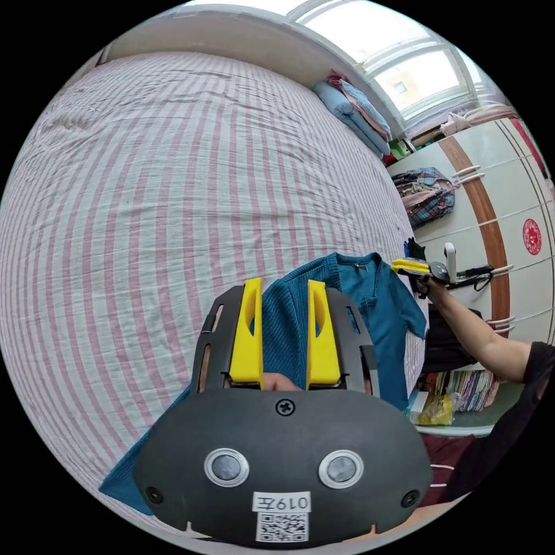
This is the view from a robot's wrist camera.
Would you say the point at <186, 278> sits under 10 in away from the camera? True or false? true
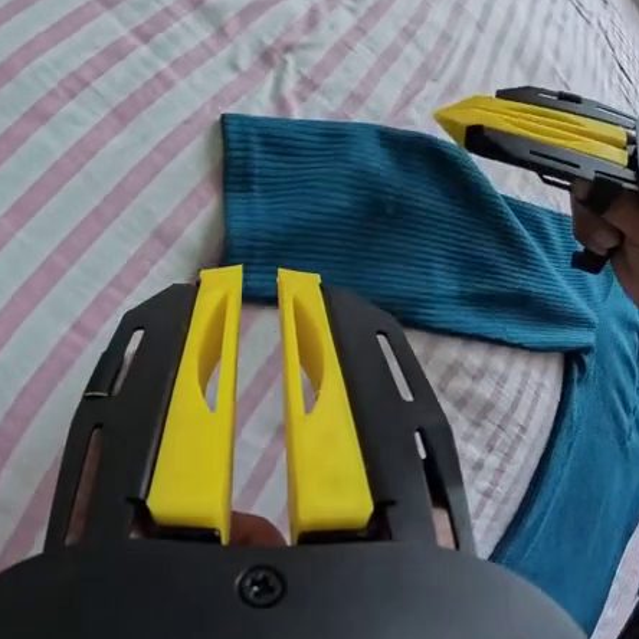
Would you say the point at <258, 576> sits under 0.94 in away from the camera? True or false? false
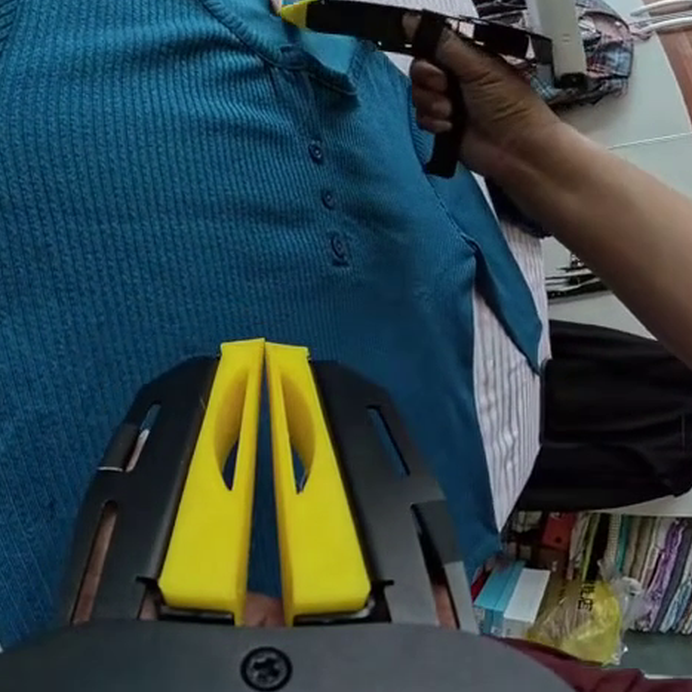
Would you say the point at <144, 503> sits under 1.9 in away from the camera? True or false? false
